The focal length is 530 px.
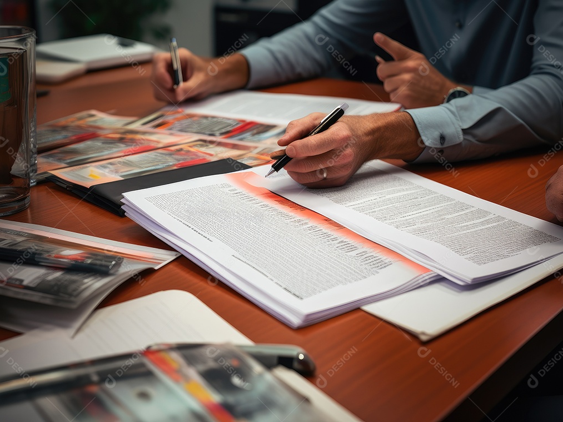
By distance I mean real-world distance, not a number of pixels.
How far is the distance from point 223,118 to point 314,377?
814 millimetres

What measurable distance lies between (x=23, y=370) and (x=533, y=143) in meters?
0.94

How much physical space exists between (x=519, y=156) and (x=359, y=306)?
0.62 m

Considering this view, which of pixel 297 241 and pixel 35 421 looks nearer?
pixel 35 421

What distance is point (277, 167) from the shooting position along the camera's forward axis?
30.9 inches

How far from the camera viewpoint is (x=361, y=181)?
0.84 metres

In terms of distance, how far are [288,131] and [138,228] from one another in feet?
0.86

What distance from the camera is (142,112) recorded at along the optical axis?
4.06ft

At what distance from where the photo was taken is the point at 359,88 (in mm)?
1475

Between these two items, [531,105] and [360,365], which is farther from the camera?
[531,105]

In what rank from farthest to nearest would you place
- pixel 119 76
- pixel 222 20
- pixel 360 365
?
pixel 222 20
pixel 119 76
pixel 360 365

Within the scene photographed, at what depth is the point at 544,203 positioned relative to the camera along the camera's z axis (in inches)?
31.5

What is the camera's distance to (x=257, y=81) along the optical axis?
1.43 metres

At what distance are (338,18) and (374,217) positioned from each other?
1.06 meters

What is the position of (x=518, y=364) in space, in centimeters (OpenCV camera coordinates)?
(23, 15, 51)

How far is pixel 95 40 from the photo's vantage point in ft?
5.96

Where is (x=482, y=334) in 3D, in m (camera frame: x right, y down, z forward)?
(0.19, 0.12, 0.52)

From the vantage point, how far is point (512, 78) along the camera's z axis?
53.2 inches

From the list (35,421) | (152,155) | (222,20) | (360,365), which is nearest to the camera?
(35,421)

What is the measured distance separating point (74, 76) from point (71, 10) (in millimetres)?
2378

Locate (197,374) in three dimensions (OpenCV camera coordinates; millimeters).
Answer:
(-64, 126, 409)

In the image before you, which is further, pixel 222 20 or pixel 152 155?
pixel 222 20

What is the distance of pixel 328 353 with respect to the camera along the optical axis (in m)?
0.49
